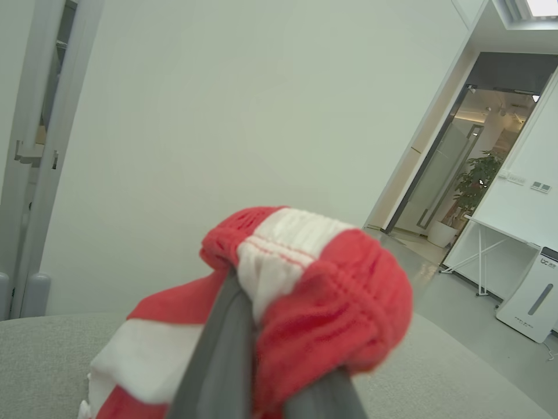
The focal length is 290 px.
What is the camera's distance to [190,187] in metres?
0.63

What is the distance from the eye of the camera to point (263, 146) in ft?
2.26

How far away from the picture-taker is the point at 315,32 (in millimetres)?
644

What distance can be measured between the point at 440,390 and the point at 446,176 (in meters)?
4.47

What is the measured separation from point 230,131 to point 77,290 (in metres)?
0.49

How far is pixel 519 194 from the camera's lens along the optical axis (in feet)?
9.78

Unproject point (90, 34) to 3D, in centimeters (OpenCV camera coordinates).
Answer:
(-30.2, -28.4, 42.6)

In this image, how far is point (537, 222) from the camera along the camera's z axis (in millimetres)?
2808

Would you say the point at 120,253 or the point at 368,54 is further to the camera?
the point at 368,54

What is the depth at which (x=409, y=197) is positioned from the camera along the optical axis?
413.3cm

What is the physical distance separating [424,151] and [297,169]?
3779mm

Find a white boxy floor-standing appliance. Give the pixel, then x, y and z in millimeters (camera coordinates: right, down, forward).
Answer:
[543, 302], at (2145, 758, 2408)

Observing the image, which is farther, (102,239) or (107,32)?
(102,239)

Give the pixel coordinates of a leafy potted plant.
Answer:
[477, 183]

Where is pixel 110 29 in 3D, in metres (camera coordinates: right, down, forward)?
(-0.276, -0.296, 0.436)

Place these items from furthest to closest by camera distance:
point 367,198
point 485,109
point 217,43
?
1. point 485,109
2. point 367,198
3. point 217,43

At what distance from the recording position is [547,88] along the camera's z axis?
300.5cm

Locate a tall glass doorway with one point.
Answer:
[444,174]

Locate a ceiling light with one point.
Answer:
[546,7]

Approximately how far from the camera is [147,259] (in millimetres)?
646
